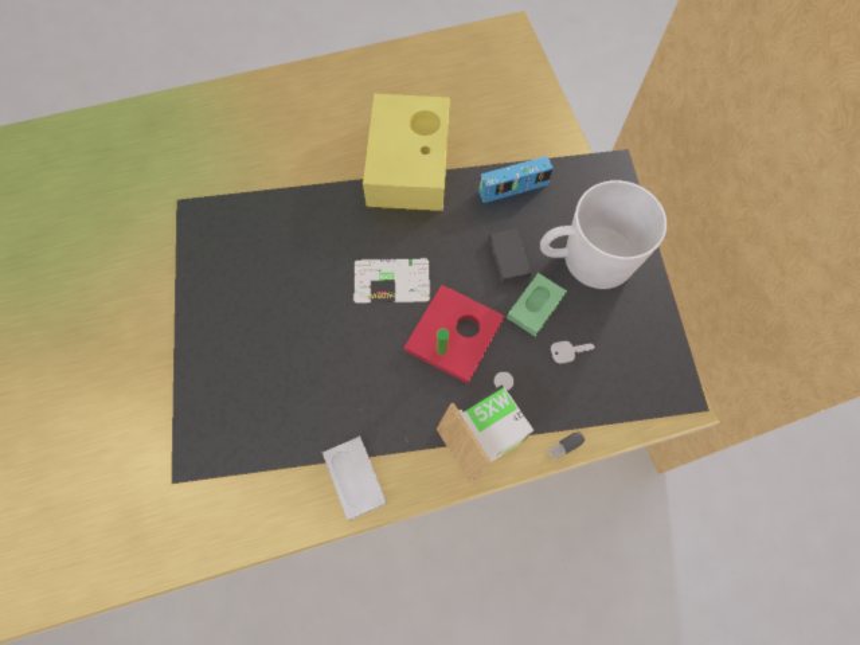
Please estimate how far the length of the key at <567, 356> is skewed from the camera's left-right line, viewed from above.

Around 11°

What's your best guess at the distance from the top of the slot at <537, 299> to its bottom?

Around 10 mm

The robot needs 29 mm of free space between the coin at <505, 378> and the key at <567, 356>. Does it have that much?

Yes

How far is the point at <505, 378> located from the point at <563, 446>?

Around 94 mm

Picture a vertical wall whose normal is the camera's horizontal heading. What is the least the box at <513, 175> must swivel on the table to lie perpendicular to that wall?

Around 71°

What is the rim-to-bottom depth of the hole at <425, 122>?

Around 15 mm

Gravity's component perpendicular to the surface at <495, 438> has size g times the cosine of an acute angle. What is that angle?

Around 0°

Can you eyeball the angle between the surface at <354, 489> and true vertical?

Around 89°

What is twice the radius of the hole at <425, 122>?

Around 38 mm

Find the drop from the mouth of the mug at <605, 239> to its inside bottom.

Around 82 mm

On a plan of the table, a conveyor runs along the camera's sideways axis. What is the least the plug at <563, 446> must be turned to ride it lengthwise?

Around 29°

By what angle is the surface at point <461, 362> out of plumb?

Around 90°

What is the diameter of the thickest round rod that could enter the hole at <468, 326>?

Around 27 mm

